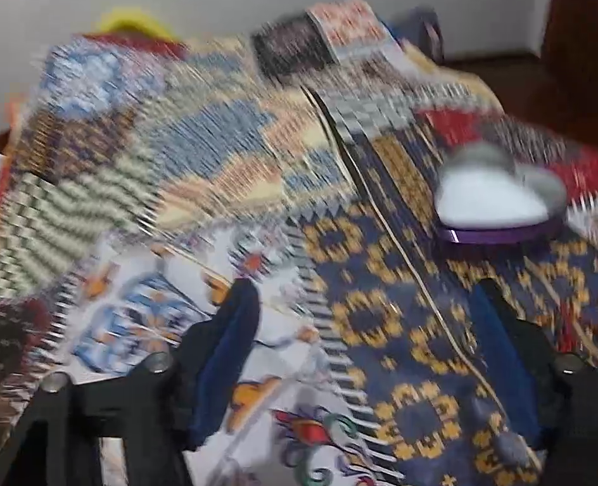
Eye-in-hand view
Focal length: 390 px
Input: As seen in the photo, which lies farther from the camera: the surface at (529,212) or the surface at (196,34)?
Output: surface at (196,34)
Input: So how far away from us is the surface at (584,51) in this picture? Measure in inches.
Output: 54.7
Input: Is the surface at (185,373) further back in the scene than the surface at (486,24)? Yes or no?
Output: no
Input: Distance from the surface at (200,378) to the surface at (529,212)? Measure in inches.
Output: 9.3
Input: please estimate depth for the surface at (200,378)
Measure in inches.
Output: 3.2
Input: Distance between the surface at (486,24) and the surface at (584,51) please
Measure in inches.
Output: 21.5
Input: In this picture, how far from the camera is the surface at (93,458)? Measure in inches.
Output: 2.9
